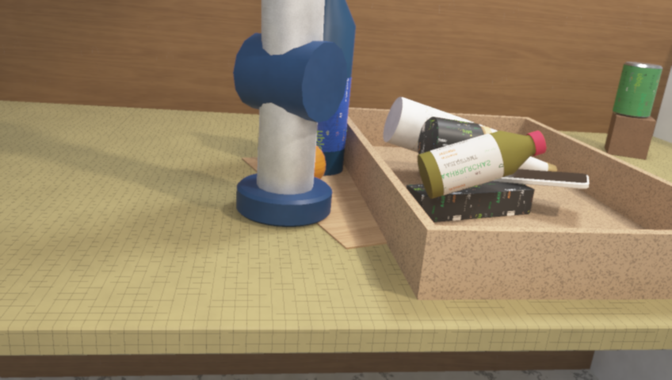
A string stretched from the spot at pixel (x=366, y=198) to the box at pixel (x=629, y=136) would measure 72.7 cm.
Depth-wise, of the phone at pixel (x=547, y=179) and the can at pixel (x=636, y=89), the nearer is the phone.
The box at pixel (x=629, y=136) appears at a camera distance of 121.1 cm.
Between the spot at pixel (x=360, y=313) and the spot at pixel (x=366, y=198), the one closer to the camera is the spot at pixel (x=360, y=313).
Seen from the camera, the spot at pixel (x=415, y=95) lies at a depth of 136.2 cm.
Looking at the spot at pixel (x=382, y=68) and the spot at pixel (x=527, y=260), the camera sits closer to the spot at pixel (x=527, y=260).
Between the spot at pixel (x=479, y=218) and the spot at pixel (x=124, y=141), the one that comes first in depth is the spot at pixel (x=479, y=218).
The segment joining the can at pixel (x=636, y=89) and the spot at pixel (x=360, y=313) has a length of 94.9 cm.
